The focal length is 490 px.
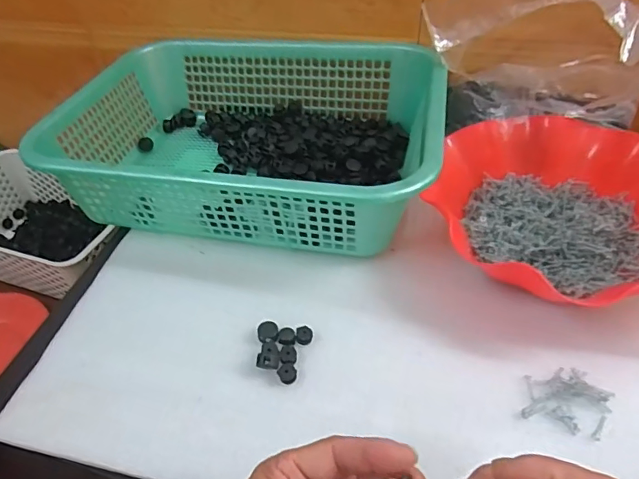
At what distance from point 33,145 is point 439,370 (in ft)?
1.371

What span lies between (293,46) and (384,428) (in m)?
0.455

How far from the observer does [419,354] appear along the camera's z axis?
39.0cm

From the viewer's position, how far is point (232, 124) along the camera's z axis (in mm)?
623

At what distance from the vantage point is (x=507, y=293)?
42.4cm

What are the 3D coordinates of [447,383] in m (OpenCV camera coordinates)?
(0.093, 0.106, 0.373)

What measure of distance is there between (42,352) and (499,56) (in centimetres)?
55.0

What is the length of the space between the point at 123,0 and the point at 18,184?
16.40 inches

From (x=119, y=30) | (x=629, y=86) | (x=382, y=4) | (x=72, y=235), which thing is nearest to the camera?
(x=629, y=86)

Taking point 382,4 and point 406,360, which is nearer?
point 406,360

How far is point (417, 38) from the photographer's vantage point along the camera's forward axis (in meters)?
0.574

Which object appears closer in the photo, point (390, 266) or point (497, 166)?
point (390, 266)

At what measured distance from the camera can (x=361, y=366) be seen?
381mm

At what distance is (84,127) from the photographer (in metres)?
0.525

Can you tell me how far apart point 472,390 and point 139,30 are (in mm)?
618

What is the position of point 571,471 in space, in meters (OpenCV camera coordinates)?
(0.099, 0.092, 0.205)

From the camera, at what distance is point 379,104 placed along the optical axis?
24.09 inches

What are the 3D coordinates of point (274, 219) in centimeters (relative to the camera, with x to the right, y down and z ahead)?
(-4.1, -1.8, 43.4)

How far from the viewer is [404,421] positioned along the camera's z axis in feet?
1.157

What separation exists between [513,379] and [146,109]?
524 millimetres

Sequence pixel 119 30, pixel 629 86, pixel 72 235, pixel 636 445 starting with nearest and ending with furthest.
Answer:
1. pixel 636 445
2. pixel 629 86
3. pixel 119 30
4. pixel 72 235

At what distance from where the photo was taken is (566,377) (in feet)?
1.201

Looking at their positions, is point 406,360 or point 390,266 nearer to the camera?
point 406,360
